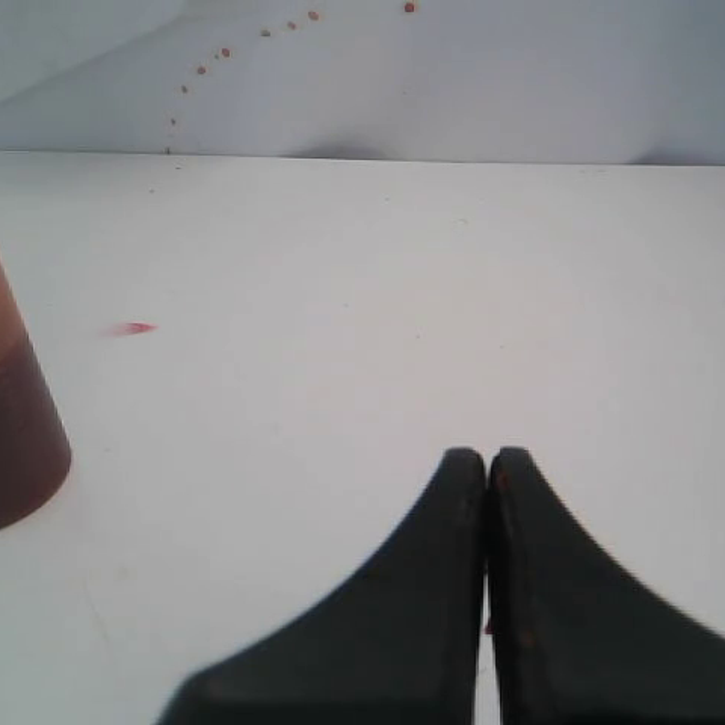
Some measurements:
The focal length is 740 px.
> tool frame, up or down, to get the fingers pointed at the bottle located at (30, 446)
down
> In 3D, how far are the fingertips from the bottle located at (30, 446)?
0.312 m
